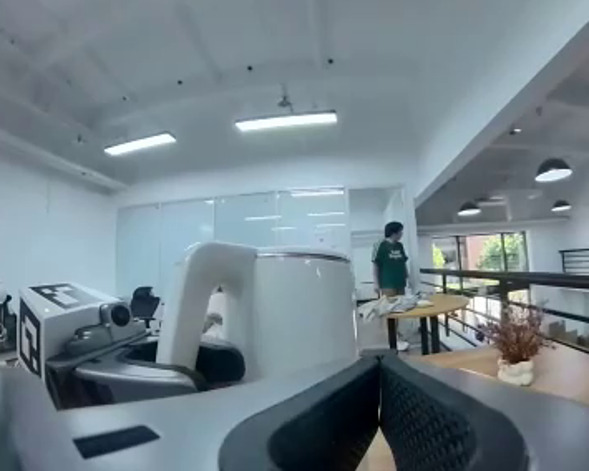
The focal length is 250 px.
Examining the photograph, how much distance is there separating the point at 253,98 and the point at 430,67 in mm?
2468

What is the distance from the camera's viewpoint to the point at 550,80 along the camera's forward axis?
2.596 ft

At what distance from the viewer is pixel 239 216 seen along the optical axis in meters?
4.179

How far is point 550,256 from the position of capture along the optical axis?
14.246ft

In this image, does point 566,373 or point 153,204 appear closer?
point 566,373

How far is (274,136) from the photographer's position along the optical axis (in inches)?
164.41

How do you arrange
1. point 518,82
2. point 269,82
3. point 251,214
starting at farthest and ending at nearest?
1. point 251,214
2. point 269,82
3. point 518,82

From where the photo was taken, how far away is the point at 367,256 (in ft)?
13.058

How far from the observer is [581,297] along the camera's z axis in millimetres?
3912

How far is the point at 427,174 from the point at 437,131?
65.6 cm

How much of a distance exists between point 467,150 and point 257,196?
3.141 meters

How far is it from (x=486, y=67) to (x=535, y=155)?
444.4 cm

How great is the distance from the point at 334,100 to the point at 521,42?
2771 millimetres

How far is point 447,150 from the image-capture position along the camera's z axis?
223.4 cm

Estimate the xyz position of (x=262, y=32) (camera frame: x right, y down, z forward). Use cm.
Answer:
(-50.5, -228.2, 250.2)

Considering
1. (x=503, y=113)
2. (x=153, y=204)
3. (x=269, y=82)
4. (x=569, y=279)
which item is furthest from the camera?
(x=153, y=204)

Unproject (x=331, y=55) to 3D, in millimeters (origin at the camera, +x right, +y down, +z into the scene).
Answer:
(325, -2258, 2760)

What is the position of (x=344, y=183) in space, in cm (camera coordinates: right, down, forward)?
(75.4, -82.6, 385.0)

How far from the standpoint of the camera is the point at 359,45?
2539mm

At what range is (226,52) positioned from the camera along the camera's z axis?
282.7cm

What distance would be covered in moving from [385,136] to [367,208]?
123.8cm

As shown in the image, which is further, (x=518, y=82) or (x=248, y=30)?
(x=248, y=30)

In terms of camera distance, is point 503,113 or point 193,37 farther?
point 193,37
